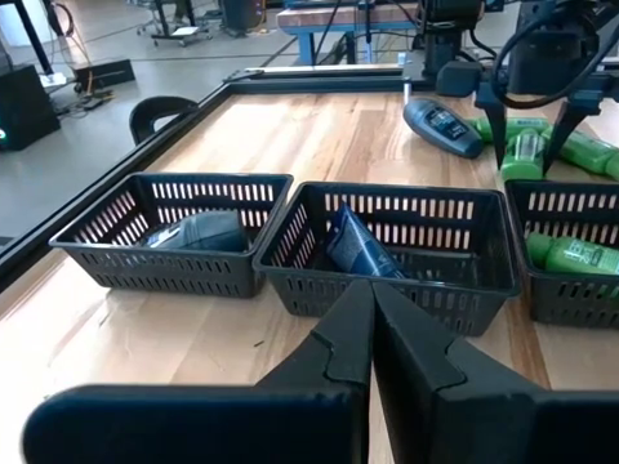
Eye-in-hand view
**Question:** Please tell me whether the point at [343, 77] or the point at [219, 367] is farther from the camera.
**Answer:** point at [343, 77]

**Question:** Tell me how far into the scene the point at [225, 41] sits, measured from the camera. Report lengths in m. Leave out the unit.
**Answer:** 5.864

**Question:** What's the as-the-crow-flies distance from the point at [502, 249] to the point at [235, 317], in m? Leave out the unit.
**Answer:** 0.190

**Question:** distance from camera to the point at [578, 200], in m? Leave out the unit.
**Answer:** 0.303

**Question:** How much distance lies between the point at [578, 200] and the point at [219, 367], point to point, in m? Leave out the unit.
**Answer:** 0.285

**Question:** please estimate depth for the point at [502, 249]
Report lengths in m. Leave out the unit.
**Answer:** 0.264

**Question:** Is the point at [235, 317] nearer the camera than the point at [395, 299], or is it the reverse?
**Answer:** point at [395, 299]

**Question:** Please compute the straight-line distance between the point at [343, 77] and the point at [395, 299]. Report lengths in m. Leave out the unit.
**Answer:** 0.717

